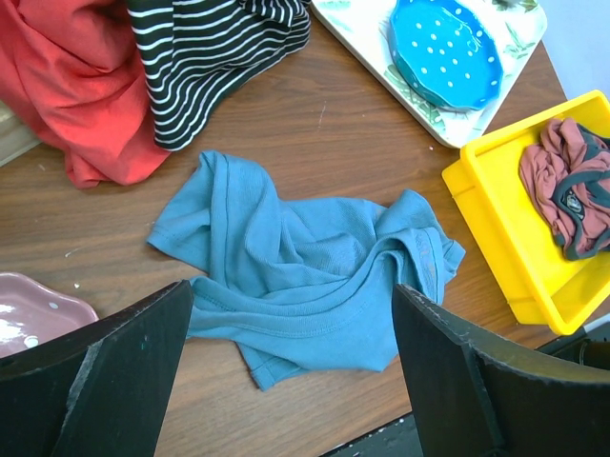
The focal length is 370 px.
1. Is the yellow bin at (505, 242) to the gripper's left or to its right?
right
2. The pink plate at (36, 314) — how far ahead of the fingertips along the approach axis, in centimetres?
around 5.3 centimetres
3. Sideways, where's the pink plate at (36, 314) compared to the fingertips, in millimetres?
left 191 millimetres
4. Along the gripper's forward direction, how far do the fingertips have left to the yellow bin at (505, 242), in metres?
around 0.193 metres
